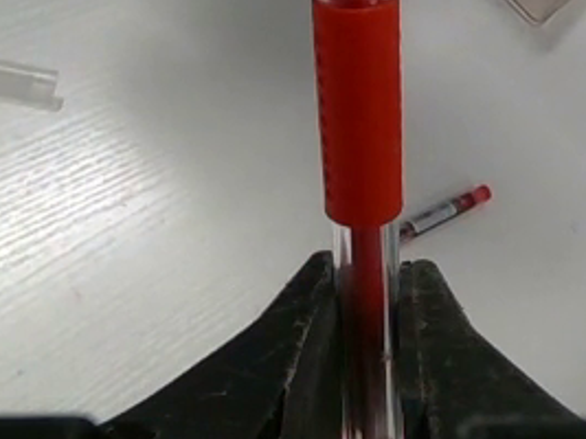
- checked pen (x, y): not in view
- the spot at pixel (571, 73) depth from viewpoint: 0.529 meters
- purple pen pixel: not in view
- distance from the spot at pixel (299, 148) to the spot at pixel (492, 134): 0.124 meters
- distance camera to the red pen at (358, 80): 0.102 meters
